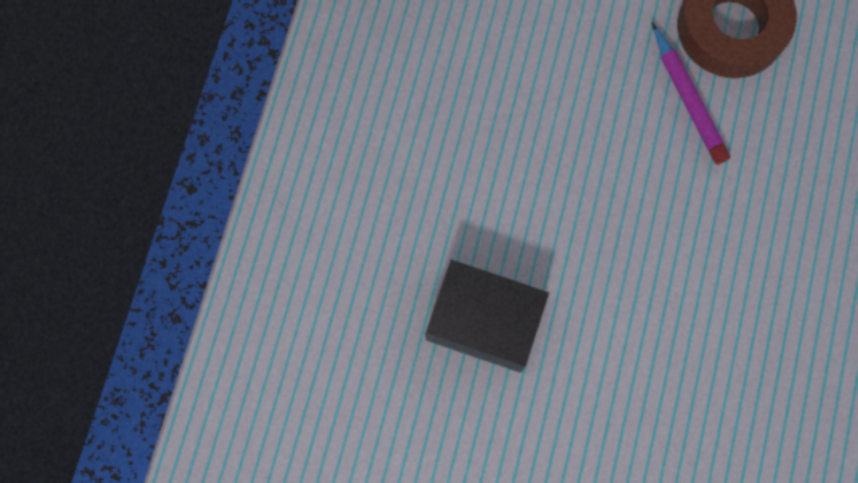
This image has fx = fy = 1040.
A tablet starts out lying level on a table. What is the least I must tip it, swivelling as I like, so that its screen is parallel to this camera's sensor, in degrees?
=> 13 deg.
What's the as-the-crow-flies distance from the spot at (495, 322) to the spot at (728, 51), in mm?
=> 206 millimetres.
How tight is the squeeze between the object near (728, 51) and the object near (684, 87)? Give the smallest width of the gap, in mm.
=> 7 millimetres.
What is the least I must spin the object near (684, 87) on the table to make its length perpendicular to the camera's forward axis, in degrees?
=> 67 deg.
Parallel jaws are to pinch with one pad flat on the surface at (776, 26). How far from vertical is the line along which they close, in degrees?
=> 0 deg.
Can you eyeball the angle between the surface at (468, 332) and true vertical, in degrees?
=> 90 deg.
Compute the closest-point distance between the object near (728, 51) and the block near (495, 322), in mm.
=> 168 millimetres.
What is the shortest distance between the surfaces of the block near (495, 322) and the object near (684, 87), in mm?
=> 126 millimetres.
